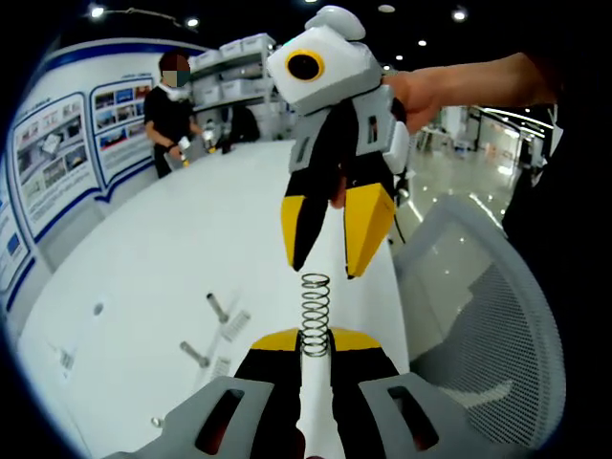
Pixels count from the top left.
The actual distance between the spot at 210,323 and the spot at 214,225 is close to 29.1 centimetres.
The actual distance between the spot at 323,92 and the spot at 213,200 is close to 59.1 centimetres.
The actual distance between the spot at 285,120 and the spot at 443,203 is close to 296.6 centimetres.
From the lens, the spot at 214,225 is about 48.3 centimetres away.
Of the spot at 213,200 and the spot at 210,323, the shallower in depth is the spot at 210,323.
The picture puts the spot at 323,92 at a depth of 12.1 centimetres.
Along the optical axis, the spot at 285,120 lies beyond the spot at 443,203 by 240.6 centimetres.
